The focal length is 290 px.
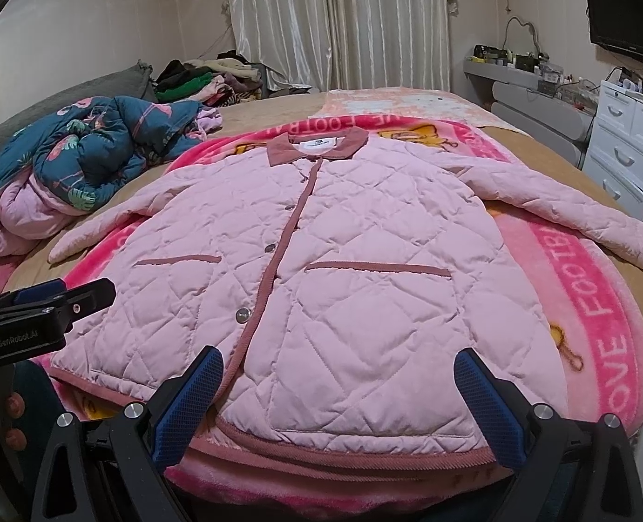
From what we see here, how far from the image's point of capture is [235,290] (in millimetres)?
274

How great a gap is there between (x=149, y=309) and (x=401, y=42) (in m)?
2.99

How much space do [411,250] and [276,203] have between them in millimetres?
223

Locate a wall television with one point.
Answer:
(634, 16)

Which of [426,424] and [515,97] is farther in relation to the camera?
[515,97]

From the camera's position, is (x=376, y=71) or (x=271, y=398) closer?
(x=271, y=398)

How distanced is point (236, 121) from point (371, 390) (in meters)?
1.38

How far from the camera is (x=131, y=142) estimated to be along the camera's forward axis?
81.0cm

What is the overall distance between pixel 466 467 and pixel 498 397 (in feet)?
0.41

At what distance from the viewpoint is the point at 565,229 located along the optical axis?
12.63 inches

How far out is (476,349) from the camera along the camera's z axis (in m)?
0.19

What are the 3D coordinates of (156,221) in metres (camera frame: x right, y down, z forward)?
(-0.288, -0.070, 0.434)

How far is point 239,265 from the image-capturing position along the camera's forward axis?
303 mm

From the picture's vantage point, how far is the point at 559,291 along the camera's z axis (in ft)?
0.79

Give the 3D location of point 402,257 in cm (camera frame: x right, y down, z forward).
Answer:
(8.3, -0.3, 28.2)

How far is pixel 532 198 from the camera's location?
1.099ft

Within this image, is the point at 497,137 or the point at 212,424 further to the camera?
the point at 497,137

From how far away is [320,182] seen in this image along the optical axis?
1.539ft
